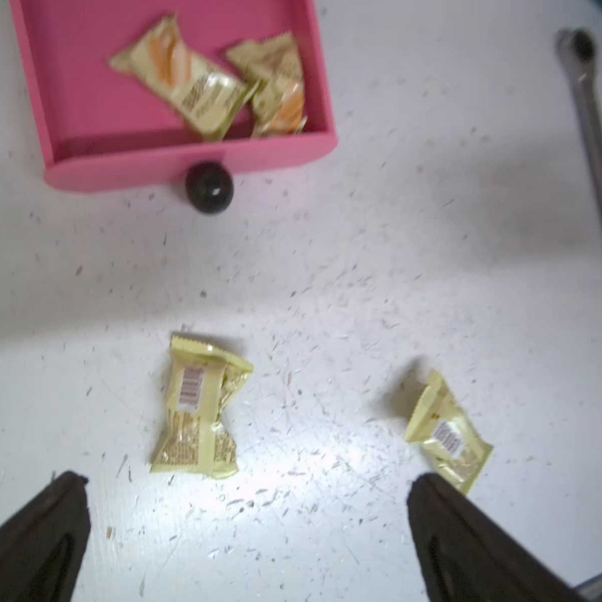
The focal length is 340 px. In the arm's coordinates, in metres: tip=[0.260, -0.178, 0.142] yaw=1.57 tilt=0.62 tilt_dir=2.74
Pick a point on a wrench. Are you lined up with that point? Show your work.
Wrench: pixel (601, 155)
Going straight down, the gripper lands at: (203, 410)
Gap right in the picture: about 0.376 m
Gap up in the picture: about 0.196 m
Picture right, in the arm's axes = (cos(yaw), sin(yaw)) = (cos(1.57), sin(1.57)) = (0.001, 1.000)
Picture up, in the arm's axes = (-sin(yaw), cos(yaw)) = (-1.000, 0.001)
Move = gap right * picture right + gap up * picture up = 0.376 * (0.001, 1.000) + 0.196 * (-1.000, 0.001) = (-0.196, 0.376) m
Goal = tip + move = (0.260, -0.178) + (-0.196, 0.376) = (0.064, 0.198) m
Length of the move = sqrt((-0.196)^2 + 0.376^2) = 0.424 m
Lined up (within 0.02 m)? 0.424 >= 0.02, so no
